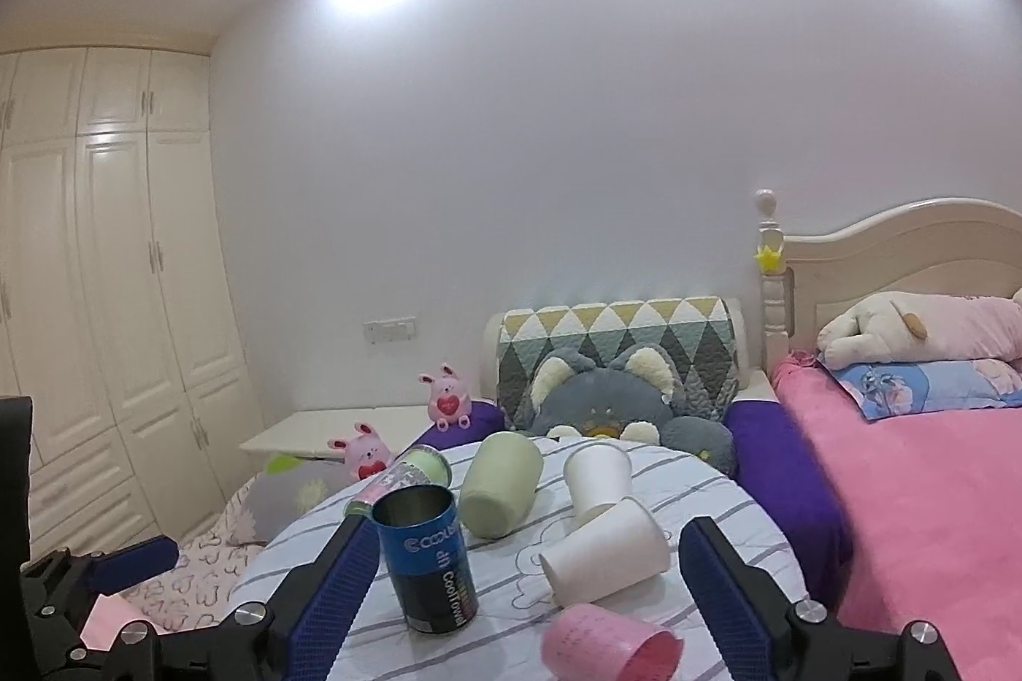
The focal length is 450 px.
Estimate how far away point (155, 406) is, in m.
1.398
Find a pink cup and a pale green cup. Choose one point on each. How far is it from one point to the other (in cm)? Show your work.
Pink cup: pixel (612, 656), depth ≈ 21.5 cm
Pale green cup: pixel (501, 493), depth ≈ 42.3 cm
Gap across the image ≈ 8.9 cm
Depth gap = 42.3 - 21.5 = 20.8 cm
Total distance = sqrt(gap across the image^2 + depth gap^2) = sqrt(8.9^2 + 20.8^2) = 22.6 cm
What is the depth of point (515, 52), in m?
1.070
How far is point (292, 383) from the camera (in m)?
1.815
